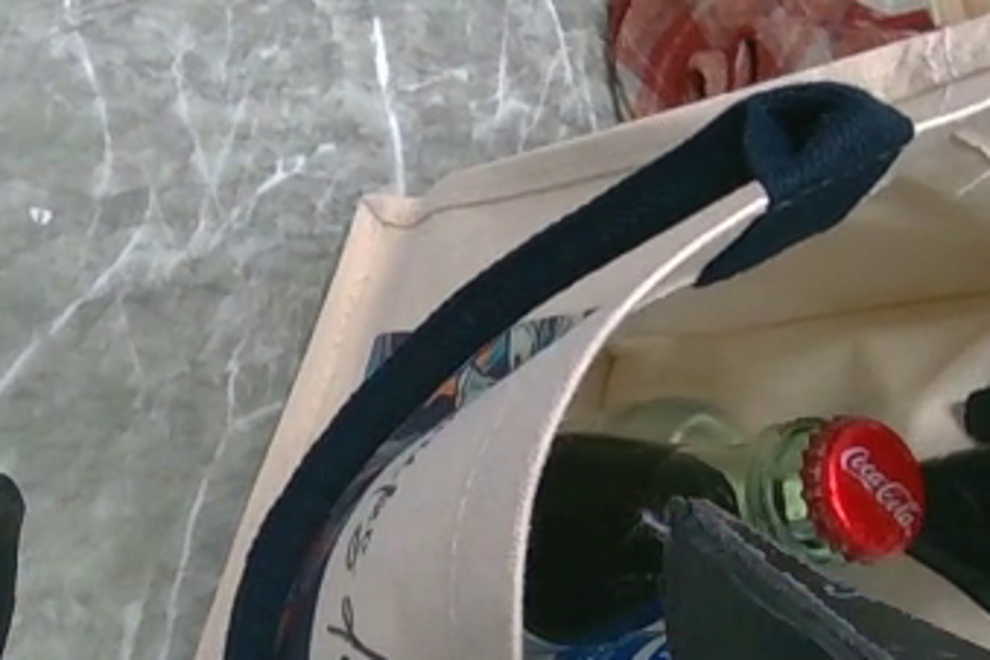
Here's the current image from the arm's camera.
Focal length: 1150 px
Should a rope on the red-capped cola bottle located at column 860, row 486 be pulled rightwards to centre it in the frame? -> no
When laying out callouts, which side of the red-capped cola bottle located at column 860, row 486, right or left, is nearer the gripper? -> left
